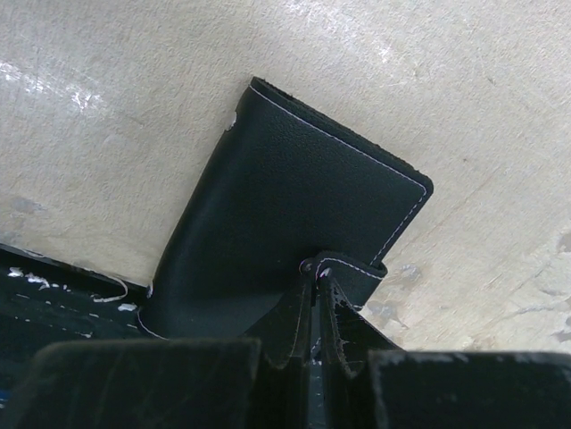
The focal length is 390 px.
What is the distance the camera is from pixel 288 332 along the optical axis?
87mm

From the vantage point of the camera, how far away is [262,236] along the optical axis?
0.482ft

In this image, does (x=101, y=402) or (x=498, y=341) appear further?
(x=498, y=341)

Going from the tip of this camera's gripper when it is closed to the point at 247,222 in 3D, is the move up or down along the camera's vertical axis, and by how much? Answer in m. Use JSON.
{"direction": "up", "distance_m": 0.025}

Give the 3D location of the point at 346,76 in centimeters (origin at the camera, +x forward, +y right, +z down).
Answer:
(13.5, 2.2, -4.8)

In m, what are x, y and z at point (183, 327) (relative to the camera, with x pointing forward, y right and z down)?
(0.160, -0.041, 0.046)

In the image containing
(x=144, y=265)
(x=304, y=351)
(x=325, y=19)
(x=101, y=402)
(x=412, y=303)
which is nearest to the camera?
(x=101, y=402)

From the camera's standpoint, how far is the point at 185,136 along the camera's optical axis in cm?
13.8

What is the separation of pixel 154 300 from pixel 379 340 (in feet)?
0.333

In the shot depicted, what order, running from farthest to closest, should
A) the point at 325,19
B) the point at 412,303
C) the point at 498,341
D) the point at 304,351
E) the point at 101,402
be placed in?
1. the point at 498,341
2. the point at 412,303
3. the point at 325,19
4. the point at 304,351
5. the point at 101,402

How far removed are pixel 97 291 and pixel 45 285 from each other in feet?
0.058

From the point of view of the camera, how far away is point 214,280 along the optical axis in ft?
0.501

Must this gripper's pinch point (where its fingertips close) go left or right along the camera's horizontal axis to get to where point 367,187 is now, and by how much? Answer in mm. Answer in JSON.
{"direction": "right", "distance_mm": 18}

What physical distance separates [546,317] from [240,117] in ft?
0.655

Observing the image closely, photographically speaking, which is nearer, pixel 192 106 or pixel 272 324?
pixel 272 324

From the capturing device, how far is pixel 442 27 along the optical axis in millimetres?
131

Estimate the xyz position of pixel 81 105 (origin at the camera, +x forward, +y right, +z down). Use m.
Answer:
(0.130, -0.065, -0.035)

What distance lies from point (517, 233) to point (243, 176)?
0.133m

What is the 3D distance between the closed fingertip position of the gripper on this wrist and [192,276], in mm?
48

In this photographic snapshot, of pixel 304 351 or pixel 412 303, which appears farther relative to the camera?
pixel 412 303

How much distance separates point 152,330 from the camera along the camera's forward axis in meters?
0.159

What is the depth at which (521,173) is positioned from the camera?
0.527ft

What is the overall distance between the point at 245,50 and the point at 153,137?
0.043m

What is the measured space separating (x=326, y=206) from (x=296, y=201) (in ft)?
0.038

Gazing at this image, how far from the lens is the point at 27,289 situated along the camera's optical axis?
0.505 feet

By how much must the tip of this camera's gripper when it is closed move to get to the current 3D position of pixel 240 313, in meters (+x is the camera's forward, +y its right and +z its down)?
(0.013, -0.030, 0.012)

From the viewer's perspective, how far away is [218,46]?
0.415ft
